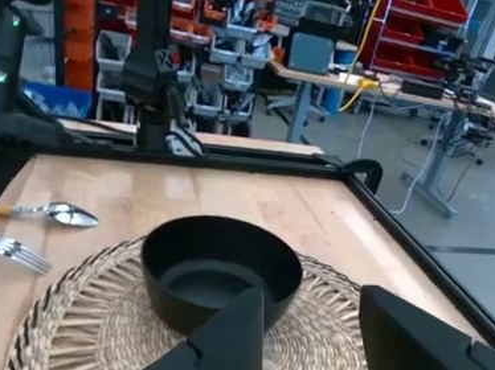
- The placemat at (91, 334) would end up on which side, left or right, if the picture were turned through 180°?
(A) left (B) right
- B
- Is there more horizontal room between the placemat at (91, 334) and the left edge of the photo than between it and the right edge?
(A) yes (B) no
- B
